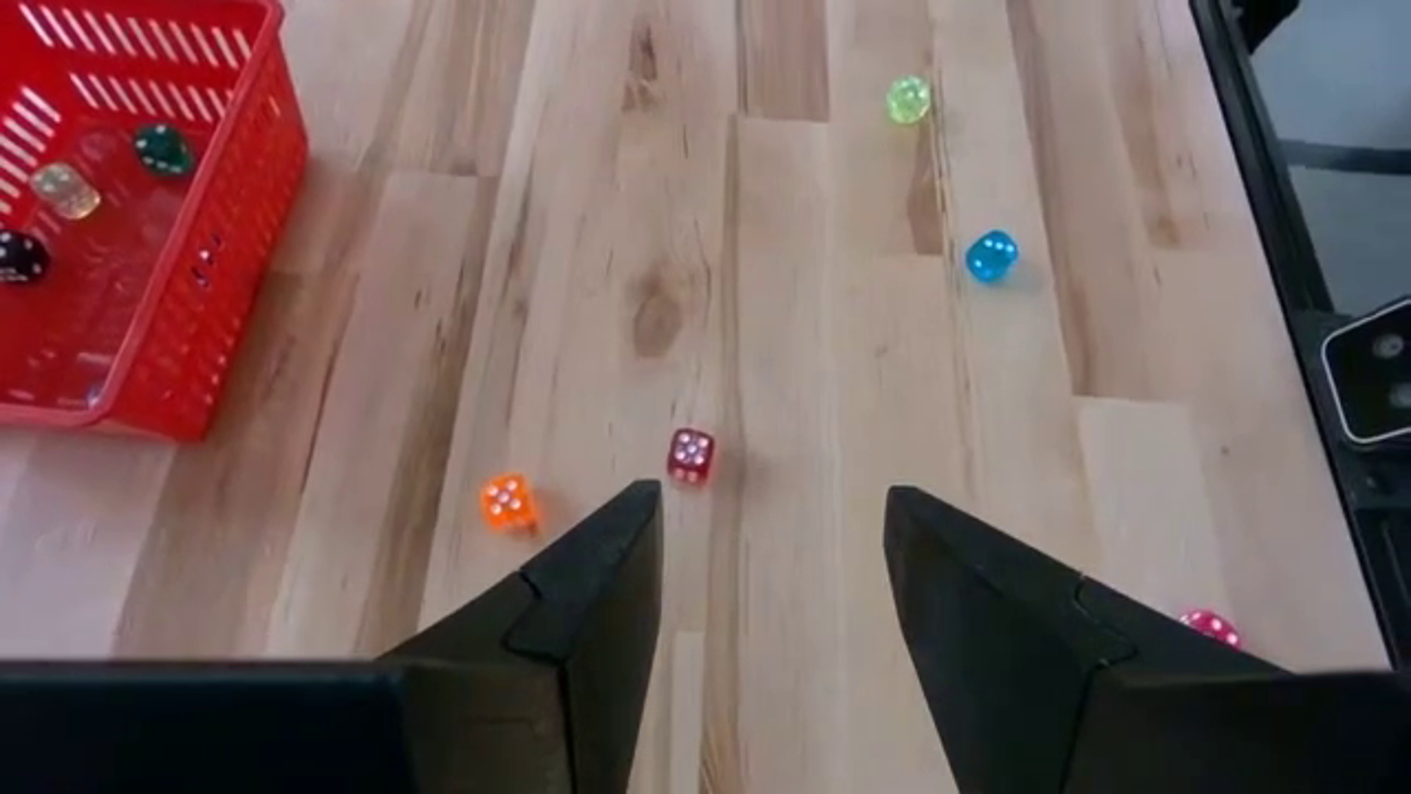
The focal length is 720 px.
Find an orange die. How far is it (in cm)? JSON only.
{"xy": [508, 506], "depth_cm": 22.4}
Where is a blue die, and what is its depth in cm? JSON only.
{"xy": [991, 256], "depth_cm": 27.3}
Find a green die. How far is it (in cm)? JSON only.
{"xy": [909, 100], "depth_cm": 30.5}
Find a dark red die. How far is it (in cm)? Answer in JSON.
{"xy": [688, 455], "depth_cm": 23.4}
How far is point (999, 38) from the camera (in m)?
0.336
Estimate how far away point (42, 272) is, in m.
0.250
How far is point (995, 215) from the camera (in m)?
0.295
